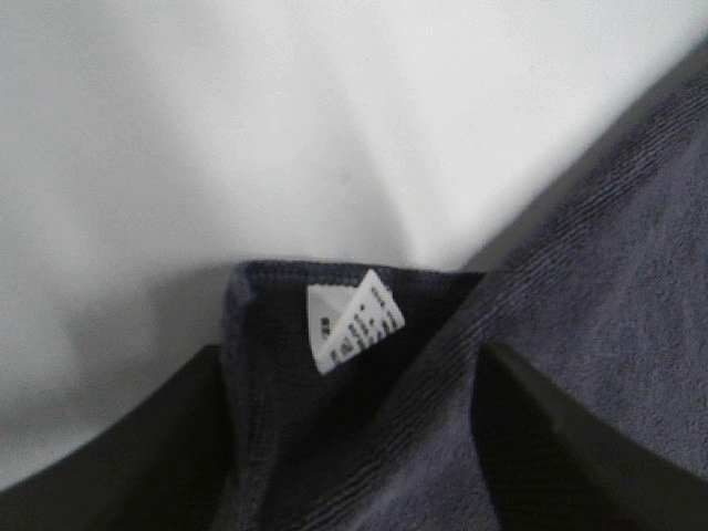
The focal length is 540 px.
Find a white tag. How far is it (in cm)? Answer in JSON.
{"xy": [370, 315], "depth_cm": 13.2}
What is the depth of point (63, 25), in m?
0.106
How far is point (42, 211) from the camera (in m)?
0.107
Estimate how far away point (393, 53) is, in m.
0.141
